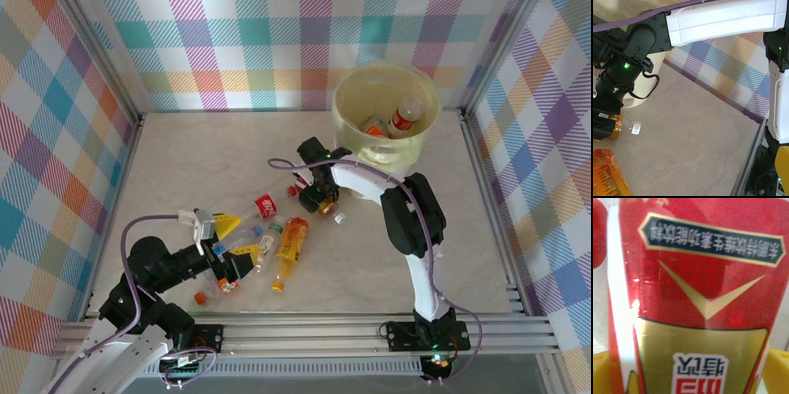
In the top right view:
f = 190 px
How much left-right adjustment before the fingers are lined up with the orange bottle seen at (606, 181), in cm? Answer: left by 11.7
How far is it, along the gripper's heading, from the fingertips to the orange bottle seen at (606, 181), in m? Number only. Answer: 0.125
